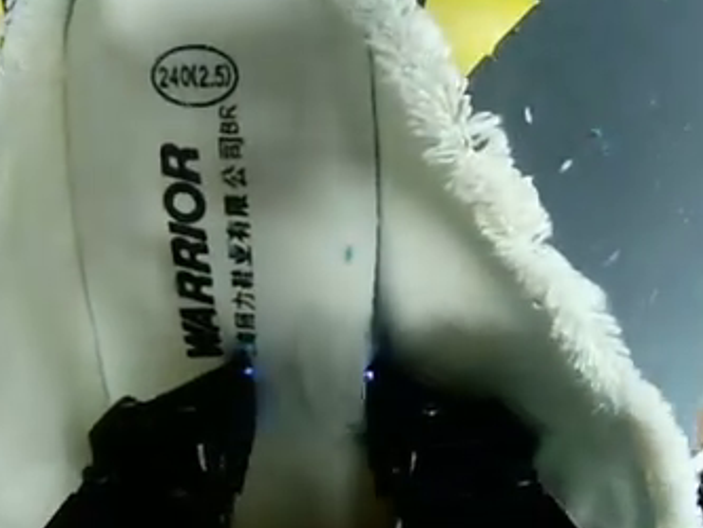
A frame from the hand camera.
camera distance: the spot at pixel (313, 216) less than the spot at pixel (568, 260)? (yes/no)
Yes
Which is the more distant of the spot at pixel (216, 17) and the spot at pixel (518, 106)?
The spot at pixel (518, 106)
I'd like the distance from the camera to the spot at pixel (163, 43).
Approximately 7.0 cm
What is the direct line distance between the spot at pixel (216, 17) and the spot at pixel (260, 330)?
Approximately 6.5 cm
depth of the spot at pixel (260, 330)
Approximately 9.6 cm
